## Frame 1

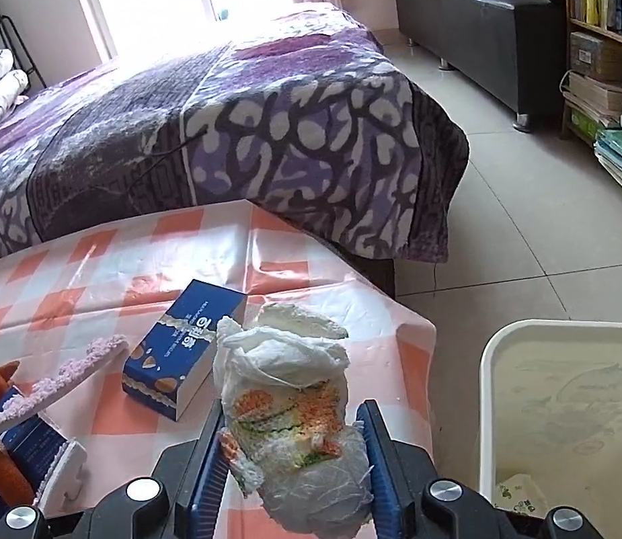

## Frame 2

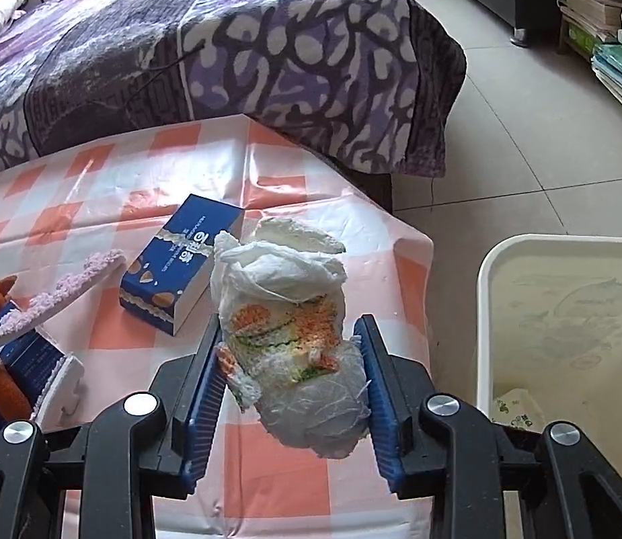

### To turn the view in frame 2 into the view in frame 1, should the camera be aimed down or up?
up

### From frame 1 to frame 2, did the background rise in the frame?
yes

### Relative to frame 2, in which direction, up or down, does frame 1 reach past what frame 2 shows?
up

